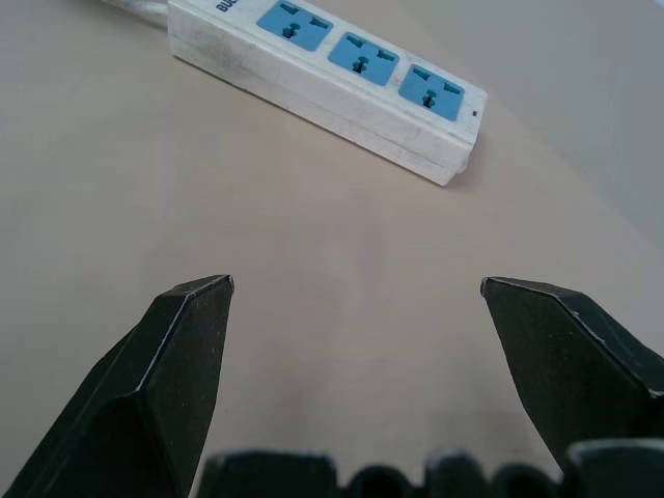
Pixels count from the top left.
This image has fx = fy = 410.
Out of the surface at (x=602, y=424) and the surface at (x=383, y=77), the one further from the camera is the surface at (x=383, y=77).
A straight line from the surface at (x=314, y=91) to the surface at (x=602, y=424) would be 19.7 cm long.
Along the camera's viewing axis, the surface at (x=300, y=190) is 20.7 cm out.
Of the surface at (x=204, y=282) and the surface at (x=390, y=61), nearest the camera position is the surface at (x=204, y=282).
